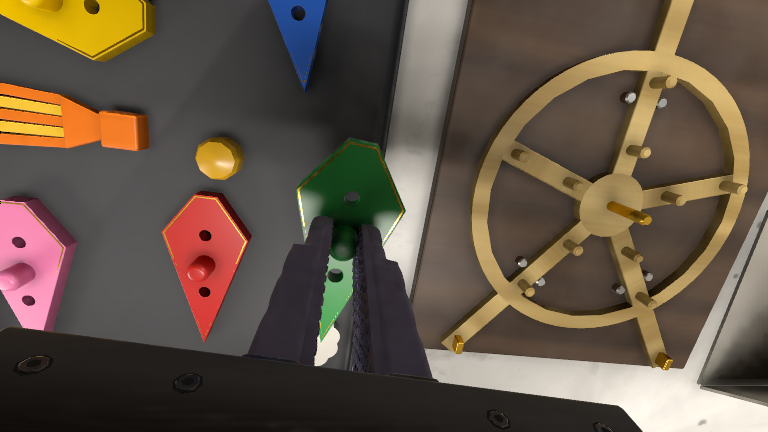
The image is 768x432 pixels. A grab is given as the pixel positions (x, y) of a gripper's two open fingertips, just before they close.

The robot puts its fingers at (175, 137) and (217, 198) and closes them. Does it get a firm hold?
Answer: No

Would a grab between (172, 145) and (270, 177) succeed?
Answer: Yes

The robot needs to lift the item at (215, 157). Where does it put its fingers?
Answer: [[204, 123], [242, 187]]

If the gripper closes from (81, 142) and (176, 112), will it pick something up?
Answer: Yes

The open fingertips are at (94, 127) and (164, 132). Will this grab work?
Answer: Yes

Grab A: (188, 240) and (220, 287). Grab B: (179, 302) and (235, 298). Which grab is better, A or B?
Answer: A

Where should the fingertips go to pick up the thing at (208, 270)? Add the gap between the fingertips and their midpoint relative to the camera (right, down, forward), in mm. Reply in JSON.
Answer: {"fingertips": [[182, 249], [224, 279]], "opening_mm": 38, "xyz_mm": [-137, 37, 277]}

